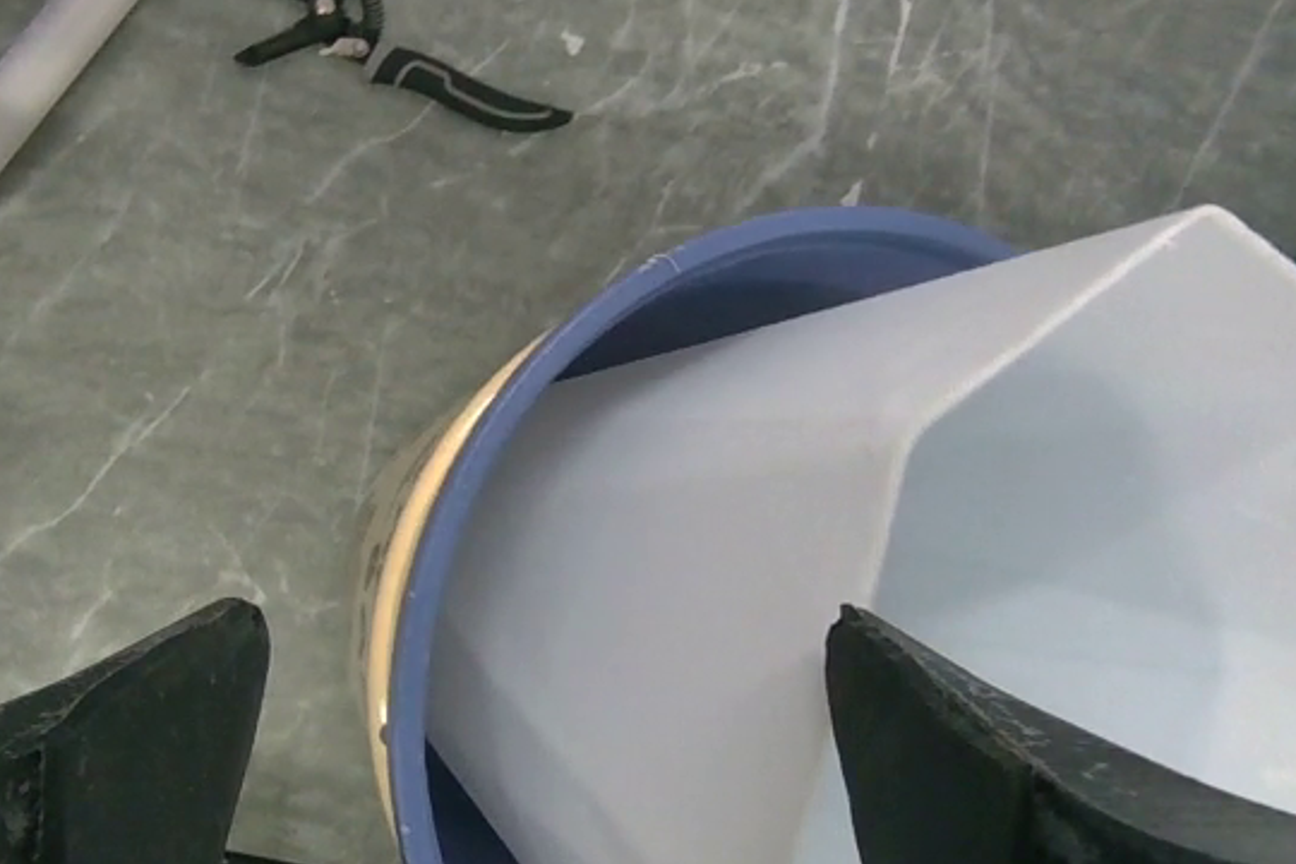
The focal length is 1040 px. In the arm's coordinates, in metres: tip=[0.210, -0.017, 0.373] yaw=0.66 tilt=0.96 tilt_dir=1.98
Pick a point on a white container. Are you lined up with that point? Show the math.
White container: pixel (1016, 452)
Going straight down, the gripper lands at: (318, 553)
Offset right in the picture: about 0.160 m
Offset up in the picture: about 0.035 m
Picture right, in the arm's axes = (cos(yaw), sin(yaw)) = (cos(0.66), sin(0.66)) = (0.790, 0.613)
Picture up, in the arm's axes = (-sin(yaw), cos(yaw)) = (-0.613, 0.790)
Move = offset right * picture right + offset up * picture up = 0.160 * (0.790, 0.613) + 0.035 * (-0.613, 0.790) = (0.105, 0.126) m
Goal = tip + move = (0.210, -0.017) + (0.105, 0.126) = (0.315, 0.109) m
Distance to move = sqrt(0.105^2 + 0.126^2) = 0.164 m
Lined up (within 0.02 m)? 0.164 >= 0.02, so no
